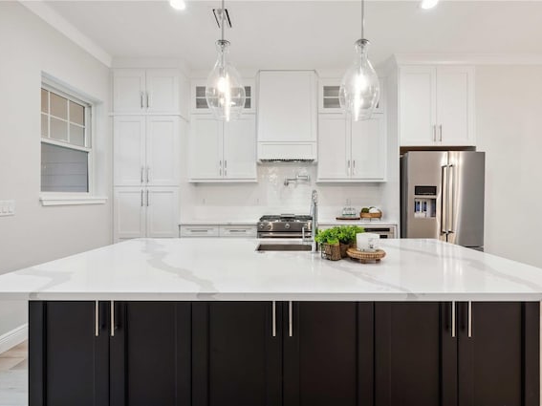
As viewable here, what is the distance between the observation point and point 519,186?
12.3 ft

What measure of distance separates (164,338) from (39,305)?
533mm

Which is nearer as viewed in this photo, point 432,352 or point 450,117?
point 432,352

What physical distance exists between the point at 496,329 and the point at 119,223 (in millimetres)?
3849

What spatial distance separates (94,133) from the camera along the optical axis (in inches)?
151

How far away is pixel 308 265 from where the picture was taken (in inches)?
60.7

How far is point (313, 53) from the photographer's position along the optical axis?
12.0ft

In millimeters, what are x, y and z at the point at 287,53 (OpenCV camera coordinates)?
(197, -1753, 3681)

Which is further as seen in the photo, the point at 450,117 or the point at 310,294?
the point at 450,117

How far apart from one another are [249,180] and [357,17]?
219cm

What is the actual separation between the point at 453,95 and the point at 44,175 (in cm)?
447

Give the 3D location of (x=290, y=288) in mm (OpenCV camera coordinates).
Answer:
(73, 320, 1163)

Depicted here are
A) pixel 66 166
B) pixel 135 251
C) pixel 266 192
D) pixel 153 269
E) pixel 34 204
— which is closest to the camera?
pixel 153 269

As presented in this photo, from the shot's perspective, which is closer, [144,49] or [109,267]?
[109,267]

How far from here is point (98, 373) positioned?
132cm

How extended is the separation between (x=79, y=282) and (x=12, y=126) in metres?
2.07

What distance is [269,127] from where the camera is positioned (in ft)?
13.2

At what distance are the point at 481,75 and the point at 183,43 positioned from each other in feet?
11.5

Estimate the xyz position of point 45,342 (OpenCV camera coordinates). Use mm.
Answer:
(-923, 573, 1327)

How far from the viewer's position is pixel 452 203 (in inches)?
134

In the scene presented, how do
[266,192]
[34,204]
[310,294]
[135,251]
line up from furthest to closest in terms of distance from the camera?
[266,192]
[34,204]
[135,251]
[310,294]

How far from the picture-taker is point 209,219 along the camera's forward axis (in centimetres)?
442

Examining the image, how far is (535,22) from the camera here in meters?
2.99
